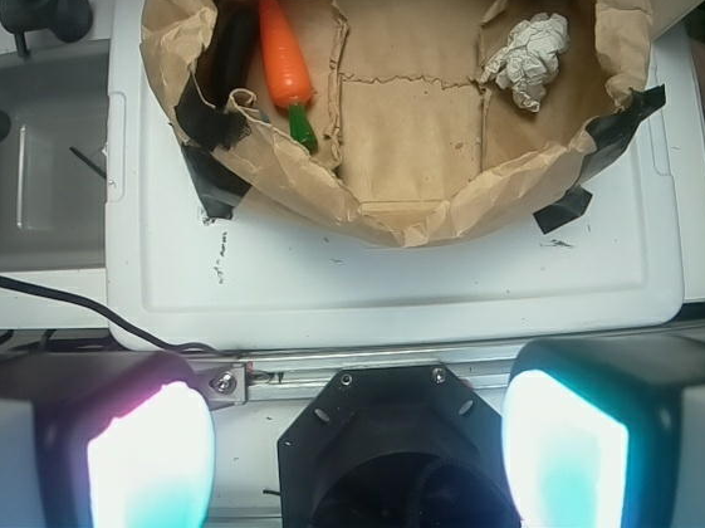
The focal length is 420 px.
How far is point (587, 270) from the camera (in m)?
0.285
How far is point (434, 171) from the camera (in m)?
0.294
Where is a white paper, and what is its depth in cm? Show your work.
Pixel: (525, 66)
Endpoints: (508, 44), (557, 70)
Span in the image = √((557 − 508)² + (70 − 44)²) = 55 px
Real span ≈ 3.5 cm
Depth = focal length × real span / span in the image = 420 × 3.5 / 55 = 26.7 cm
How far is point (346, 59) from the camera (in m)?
0.303
